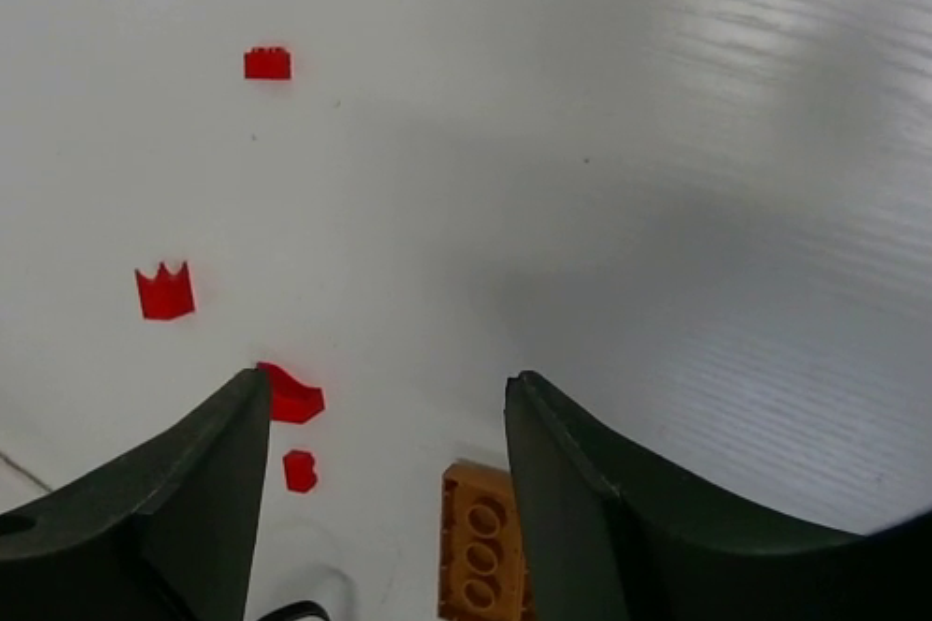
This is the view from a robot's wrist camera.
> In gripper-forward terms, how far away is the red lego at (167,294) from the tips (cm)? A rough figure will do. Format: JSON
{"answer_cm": 13}
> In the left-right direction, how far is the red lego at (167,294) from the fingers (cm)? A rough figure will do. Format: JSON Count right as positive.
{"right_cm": -10}
